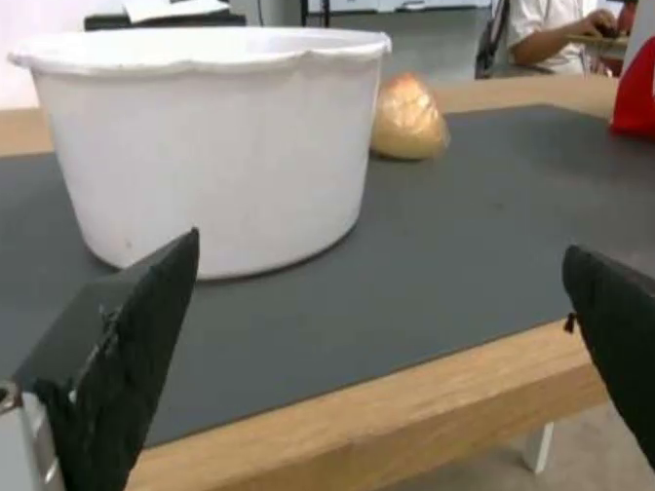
How much distance separates the camera from the spot at x=552, y=16?
79.9 inches.
Give me the range from the camera to the spot at x=74, y=48.
12.9 inches.
Could you estimate how much farther the spot at x=429, y=32 is from the camera than the spot at x=427, y=450?
120.7 inches.
How far does the camera sit from the spot at x=476, y=226?
13.3 inches.
Judging by depth only, is the spot at x=498, y=169 nearer to the viewer than the spot at x=210, y=466? Write 1 for yes and 0 for no.
0
